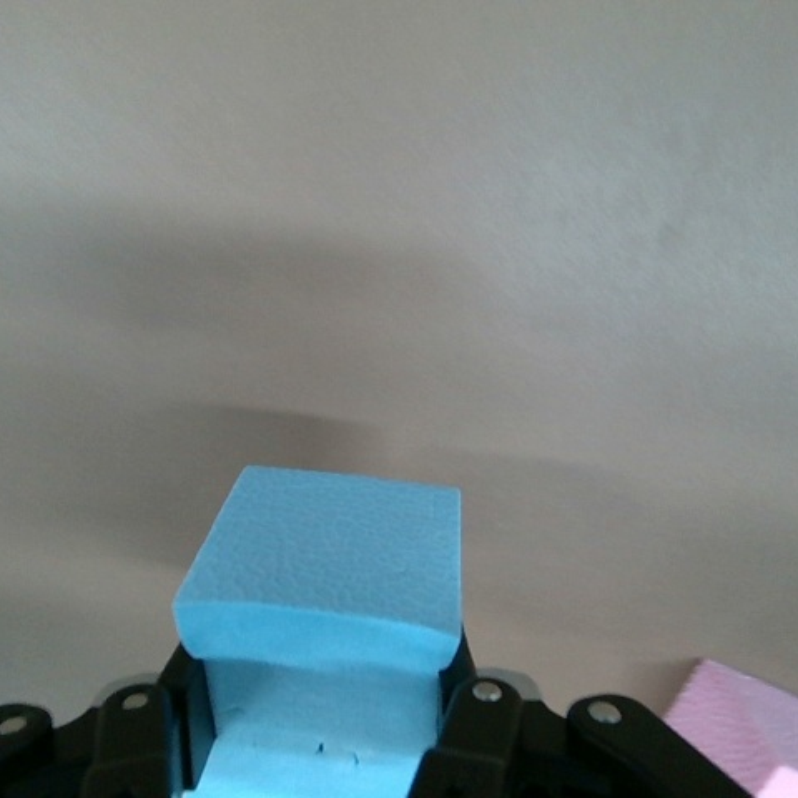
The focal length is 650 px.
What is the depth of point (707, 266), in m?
0.232
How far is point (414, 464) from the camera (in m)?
0.256
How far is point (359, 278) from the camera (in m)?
0.241
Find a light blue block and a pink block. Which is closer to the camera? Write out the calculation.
Light blue block: at (320, 599), depth ≈ 12.5 cm
Pink block: at (773, 740), depth ≈ 23.3 cm
Depths: 12.5 < 23.3
Closer to the camera: light blue block
